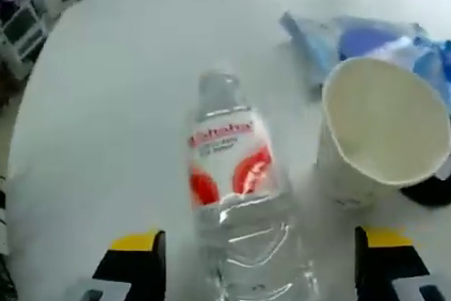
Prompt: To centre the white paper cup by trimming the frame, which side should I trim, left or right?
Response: left

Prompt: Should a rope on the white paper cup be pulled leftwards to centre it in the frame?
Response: yes

